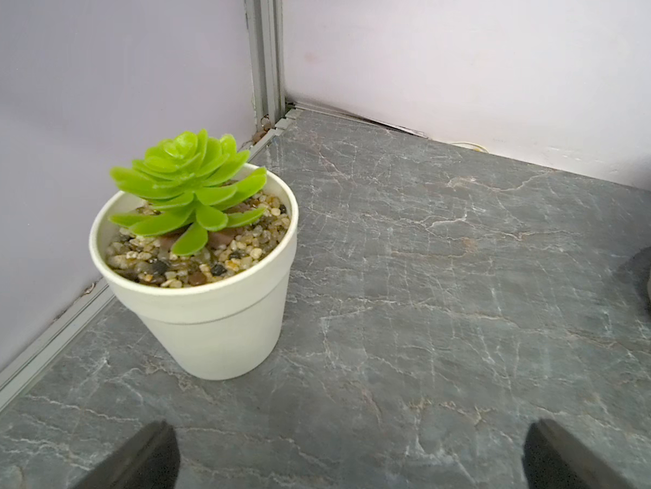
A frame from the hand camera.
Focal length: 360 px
Prompt: depth of the point at (479, 266) relative to the point at (227, 253), how much more
Use centimetres. No need to be exact. Just the number.
Response: 11

Prompt: Length of the straight line joining the point at (431, 353) and the point at (219, 280)? Use centimetres. No need to be exact. Just the number.
Response: 14

Prompt: How far from the point at (251, 274) is the point at (479, 266)? Use centimetres. No need to be exact. Just the number.
Response: 20

Prompt: Taking 10 cm as the threshold, is the point at (251, 274) beyond it from the camera?
Response: Yes

